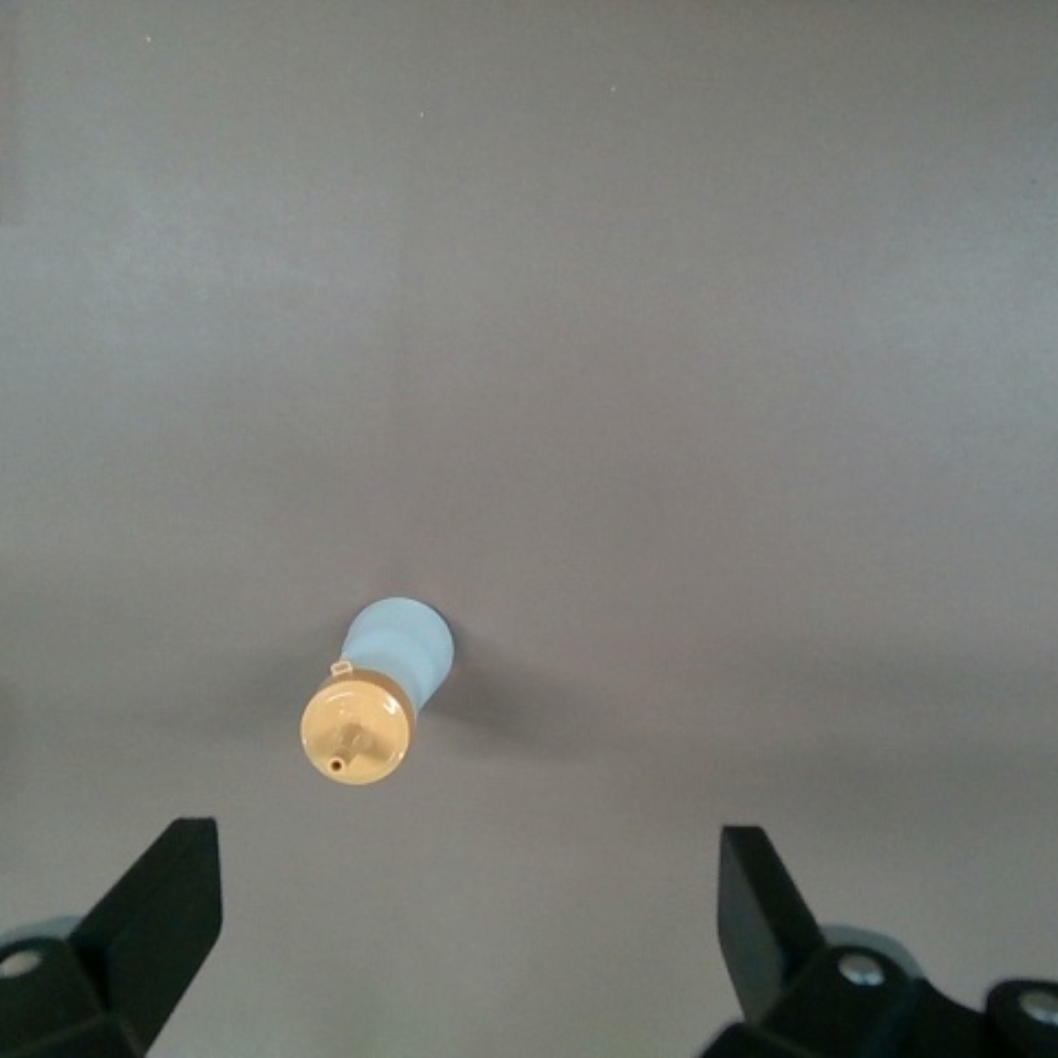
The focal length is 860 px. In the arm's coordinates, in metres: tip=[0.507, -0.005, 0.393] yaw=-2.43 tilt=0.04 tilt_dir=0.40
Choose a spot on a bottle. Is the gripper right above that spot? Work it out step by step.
Bottle: pixel (378, 695)
Spot straight below the gripper: (535, 562)
Offset right in the image ≈ -0.071 m
Offset up in the image ≈ -0.043 m
Image right, in the arm's axes = (cos(yaw), sin(yaw)) = (cos(-2.43), sin(-2.43)) = (-0.757, -0.653)
Image up, in the arm's axes = (-sin(yaw), cos(yaw)) = (0.653, -0.757)
Move = offset right · image right + offset up · image up = -0.071 · (-0.757, -0.653) + (-0.043) · (0.653, -0.757) = (0.026, 0.079) m
New position = tip + move = (0.507, -0.005) + (0.026, 0.079) = (0.533, 0.074) m
Distance to move = √(0.026² + 0.079²) = 0.083 m
Lined up (within 0.02 m)? 0.083 ≥ 0.02, so no
